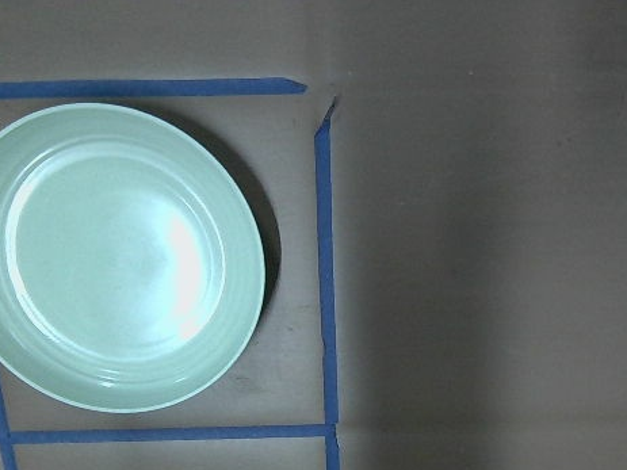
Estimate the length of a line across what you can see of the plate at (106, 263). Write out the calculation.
Actual size ≈ 19.9 cm
Edges: (1, 361), (209, 154)
Size in the image = √((209 − 1)² + (361 − 154)²) = 293 px
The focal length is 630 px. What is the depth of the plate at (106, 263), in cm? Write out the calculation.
Depth = focal length × actual size ÷ size in the image = 630 × 19.9 ÷ 293 = 42.8 cm
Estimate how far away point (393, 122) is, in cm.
40.8
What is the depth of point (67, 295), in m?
0.426
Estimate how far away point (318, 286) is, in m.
0.435
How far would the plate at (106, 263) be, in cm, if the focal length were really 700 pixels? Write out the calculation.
Depth = focal length × actual size ÷ size in the image = 700 × 19.9 ÷ 293 = 47.5 cm
